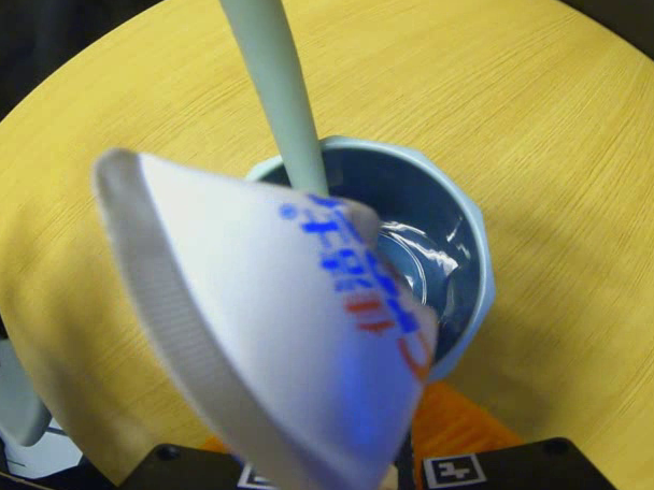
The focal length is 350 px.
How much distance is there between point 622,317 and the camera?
0.532ft

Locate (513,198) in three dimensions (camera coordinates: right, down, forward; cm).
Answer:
(11.8, -3.2, 19.4)

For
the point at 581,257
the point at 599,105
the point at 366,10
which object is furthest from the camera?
the point at 366,10

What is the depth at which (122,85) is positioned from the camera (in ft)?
0.82

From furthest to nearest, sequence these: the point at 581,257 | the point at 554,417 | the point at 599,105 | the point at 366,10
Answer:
the point at 366,10 → the point at 599,105 → the point at 581,257 → the point at 554,417

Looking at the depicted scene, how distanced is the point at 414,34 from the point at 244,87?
16.1 centimetres

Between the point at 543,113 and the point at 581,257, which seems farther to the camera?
the point at 543,113

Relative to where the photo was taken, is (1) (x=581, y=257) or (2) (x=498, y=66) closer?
(1) (x=581, y=257)

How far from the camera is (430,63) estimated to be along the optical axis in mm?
235

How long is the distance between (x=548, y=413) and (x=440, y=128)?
8.90 inches

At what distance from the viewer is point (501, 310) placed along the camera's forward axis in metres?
0.18

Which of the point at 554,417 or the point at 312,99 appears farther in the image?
the point at 312,99

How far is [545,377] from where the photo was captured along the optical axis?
0.531 feet

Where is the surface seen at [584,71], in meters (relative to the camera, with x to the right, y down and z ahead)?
(0.248, -0.189, 0.223)

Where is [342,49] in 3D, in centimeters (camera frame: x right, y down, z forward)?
(0.9, -18.6, 24.8)

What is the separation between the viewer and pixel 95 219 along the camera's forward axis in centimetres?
22.0

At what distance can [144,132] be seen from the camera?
0.24m

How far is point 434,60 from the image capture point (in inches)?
9.27

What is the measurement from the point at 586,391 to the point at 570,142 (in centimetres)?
20.5

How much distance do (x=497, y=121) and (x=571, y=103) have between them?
0.09 metres

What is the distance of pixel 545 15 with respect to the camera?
0.26 metres

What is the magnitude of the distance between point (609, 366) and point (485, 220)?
0.14 meters

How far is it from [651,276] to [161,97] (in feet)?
1.38
